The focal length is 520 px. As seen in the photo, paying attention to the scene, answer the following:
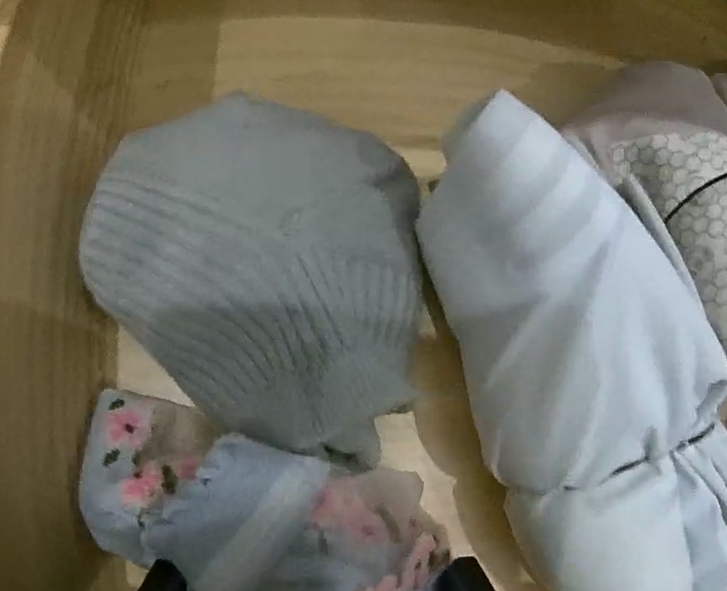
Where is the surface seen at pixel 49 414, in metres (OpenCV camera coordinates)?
(-0.069, 0.023, 0.096)

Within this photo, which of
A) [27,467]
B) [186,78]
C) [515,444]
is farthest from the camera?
[186,78]

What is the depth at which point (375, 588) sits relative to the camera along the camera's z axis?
0.091m

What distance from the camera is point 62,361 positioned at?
0.340ft

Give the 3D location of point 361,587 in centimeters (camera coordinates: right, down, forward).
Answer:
(0.0, 5.7, 9.0)

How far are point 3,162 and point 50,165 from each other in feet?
0.060

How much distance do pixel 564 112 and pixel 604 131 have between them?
31mm

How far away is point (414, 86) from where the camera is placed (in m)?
0.155

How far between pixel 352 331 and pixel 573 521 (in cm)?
6.4

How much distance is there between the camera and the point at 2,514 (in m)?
0.073

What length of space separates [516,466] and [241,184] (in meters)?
0.083

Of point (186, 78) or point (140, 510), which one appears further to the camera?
point (186, 78)

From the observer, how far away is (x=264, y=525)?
92mm

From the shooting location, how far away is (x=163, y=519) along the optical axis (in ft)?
0.304

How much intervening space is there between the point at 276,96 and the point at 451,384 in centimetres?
10.1

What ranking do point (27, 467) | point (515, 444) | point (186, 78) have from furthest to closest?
point (186, 78) → point (515, 444) → point (27, 467)

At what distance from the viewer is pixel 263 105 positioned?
109 millimetres

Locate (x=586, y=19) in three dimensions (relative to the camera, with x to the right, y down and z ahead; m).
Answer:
(0.086, -0.113, 0.168)

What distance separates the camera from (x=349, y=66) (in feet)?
0.509

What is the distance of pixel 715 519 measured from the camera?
0.290 feet

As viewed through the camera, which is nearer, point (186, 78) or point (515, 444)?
point (515, 444)

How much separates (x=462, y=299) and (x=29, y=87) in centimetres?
10.4

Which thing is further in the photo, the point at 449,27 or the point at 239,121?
the point at 449,27
